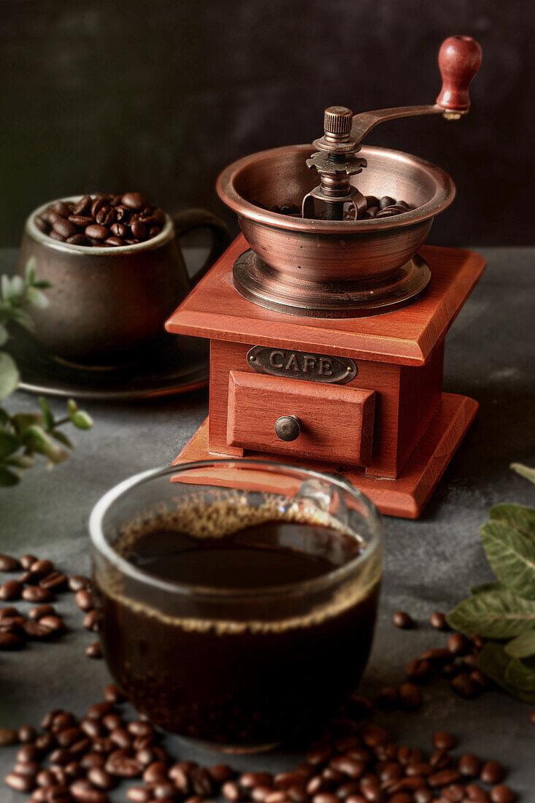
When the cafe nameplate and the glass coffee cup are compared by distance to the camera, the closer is the glass coffee cup.
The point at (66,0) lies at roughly 973 millimeters from the camera.
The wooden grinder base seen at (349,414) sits 753 millimeters from the camera.
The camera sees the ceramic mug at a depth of 828 millimeters.
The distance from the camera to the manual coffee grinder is 753 millimeters.
